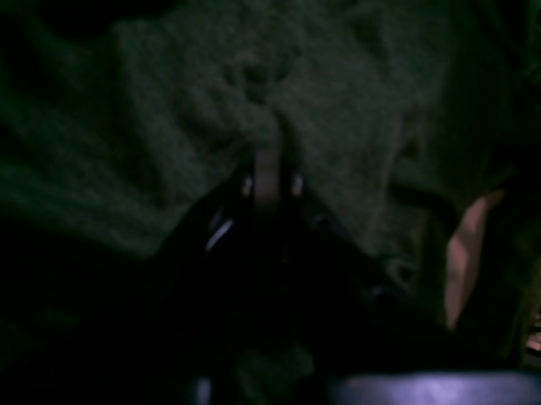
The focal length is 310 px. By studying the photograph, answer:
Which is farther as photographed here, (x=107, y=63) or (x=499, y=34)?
(x=499, y=34)

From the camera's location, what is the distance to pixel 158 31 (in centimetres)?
10.8

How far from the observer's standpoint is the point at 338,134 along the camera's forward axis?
133mm

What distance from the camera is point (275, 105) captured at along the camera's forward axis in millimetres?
126

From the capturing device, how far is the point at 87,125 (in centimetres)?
9.9

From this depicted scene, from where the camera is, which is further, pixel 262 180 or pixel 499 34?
pixel 499 34

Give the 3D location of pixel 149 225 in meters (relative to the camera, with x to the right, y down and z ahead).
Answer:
(-0.042, 0.008, 0.105)

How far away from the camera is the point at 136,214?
0.10m

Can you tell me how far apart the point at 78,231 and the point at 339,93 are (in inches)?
4.51

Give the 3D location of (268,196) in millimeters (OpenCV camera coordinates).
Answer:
(-1, -2, 100)

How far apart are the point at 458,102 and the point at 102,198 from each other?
0.587ft

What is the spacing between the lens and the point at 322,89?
133 mm

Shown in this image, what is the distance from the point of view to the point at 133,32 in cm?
10.5

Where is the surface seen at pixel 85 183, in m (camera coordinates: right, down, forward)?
(-0.059, -0.006, 0.097)

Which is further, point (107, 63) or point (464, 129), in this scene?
point (464, 129)

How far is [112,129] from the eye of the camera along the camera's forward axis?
4.01 inches

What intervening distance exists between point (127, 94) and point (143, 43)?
0.77 inches

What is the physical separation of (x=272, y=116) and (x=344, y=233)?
0.07 meters

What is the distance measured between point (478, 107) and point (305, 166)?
11.8cm

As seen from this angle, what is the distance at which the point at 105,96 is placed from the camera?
10.1 centimetres
